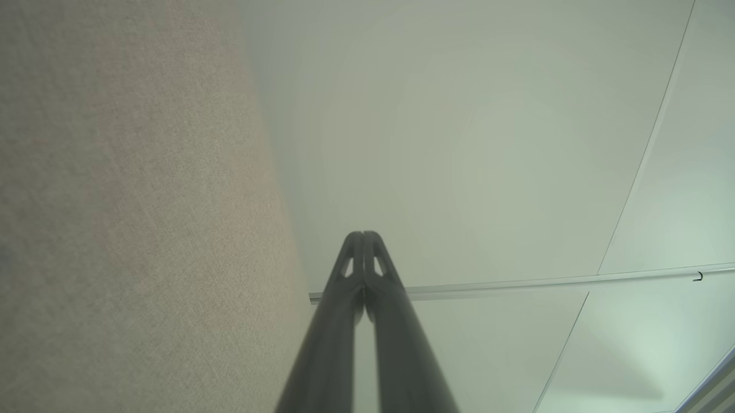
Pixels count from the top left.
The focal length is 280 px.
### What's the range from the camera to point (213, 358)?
0.218 metres

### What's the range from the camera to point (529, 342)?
1.034 metres

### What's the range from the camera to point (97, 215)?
0.135 metres

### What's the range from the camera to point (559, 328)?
0.987 metres

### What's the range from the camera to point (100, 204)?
0.137 metres

